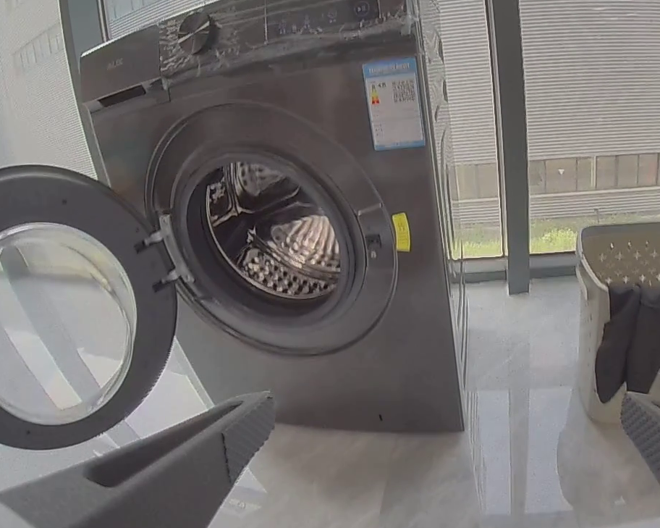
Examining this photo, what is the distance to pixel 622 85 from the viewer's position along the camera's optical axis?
765 mm

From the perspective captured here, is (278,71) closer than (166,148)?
Yes

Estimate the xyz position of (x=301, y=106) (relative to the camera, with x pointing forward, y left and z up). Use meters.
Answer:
(0.471, 0.044, 0.202)

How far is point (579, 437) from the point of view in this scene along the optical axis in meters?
0.612

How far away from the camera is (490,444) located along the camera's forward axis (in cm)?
68.2

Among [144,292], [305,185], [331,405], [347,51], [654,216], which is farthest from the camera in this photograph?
[654,216]

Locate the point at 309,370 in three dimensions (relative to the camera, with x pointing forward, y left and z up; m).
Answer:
(0.729, 0.043, -0.201)

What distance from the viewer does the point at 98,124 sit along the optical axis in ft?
2.028

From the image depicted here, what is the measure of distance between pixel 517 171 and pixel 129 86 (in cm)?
87.9

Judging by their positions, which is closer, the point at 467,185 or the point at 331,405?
the point at 331,405

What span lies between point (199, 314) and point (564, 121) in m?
1.056

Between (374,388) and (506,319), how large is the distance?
503mm

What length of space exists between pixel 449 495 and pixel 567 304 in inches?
25.52

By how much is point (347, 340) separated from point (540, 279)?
77.1 cm

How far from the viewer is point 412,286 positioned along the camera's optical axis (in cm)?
55.6

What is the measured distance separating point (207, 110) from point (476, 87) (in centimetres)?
74.2

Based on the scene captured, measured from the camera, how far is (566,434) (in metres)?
0.628

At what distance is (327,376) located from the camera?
2.370 ft

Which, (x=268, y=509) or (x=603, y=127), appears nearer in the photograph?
(x=268, y=509)

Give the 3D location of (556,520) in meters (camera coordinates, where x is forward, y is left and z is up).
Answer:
(0.502, -0.346, -0.455)

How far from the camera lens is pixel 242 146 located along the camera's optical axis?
541 millimetres

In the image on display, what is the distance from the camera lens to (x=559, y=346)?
832mm

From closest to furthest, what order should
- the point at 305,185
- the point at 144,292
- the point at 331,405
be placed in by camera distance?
the point at 305,185 → the point at 144,292 → the point at 331,405
